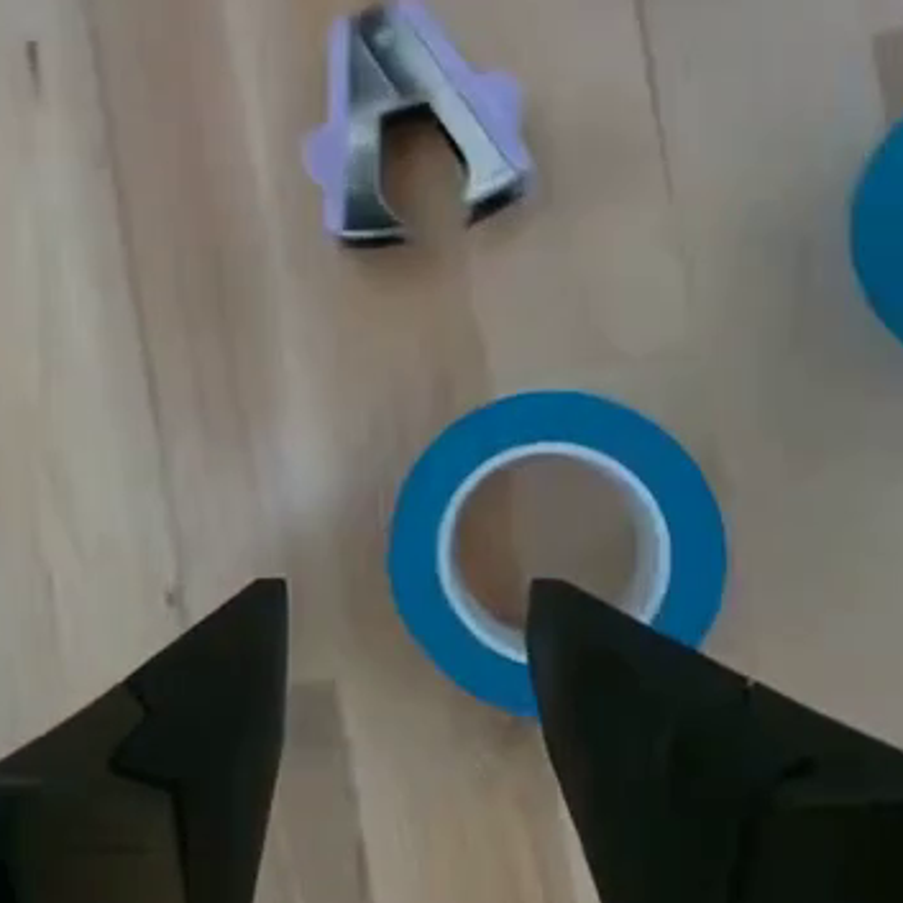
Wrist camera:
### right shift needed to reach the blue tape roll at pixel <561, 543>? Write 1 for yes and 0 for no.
1

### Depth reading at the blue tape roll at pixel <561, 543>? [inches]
6.9 in

